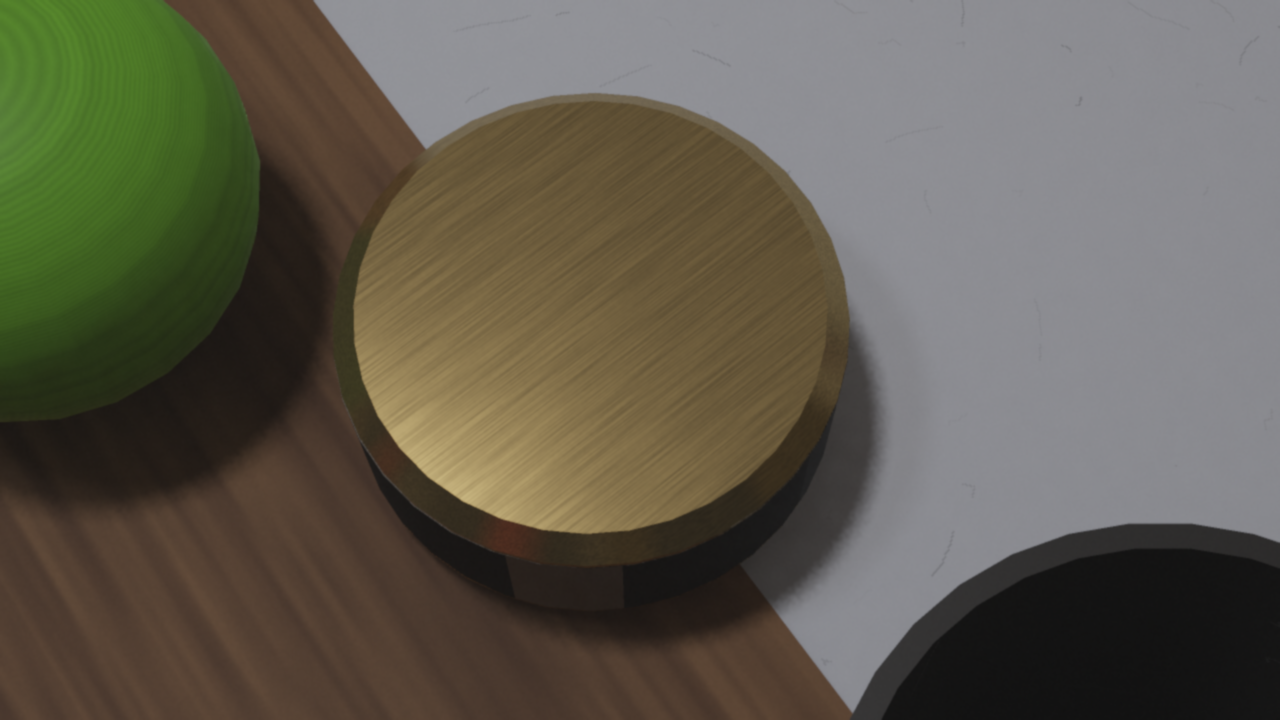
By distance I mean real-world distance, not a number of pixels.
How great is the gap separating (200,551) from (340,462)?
28mm

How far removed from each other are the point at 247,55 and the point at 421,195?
72 mm

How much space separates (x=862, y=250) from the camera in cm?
34.5

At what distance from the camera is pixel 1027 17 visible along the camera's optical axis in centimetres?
36.4

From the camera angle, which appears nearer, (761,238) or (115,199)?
(115,199)

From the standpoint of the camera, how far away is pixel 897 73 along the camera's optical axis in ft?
1.18

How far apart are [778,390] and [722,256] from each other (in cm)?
2.5

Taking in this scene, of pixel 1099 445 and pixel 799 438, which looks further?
pixel 1099 445

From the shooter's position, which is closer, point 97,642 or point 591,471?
point 591,471

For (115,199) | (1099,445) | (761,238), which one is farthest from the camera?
(1099,445)

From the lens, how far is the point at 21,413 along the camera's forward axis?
0.977 feet

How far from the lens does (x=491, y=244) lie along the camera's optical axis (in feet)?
1.00

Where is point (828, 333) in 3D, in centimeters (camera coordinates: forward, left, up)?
(29.9, -3.0, 0.4)

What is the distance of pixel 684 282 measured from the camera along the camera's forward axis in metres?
0.30

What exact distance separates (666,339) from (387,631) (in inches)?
2.78

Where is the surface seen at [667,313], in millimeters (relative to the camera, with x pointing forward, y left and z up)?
(300, -4, 8)

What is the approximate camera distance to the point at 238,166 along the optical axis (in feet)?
0.98

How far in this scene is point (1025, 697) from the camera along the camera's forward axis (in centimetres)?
25.1

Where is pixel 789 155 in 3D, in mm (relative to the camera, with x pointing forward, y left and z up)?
(352, -28, 39)

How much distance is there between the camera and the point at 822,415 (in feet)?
0.97

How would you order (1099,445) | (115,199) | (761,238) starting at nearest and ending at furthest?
1. (115,199)
2. (761,238)
3. (1099,445)

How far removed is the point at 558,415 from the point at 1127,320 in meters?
0.11
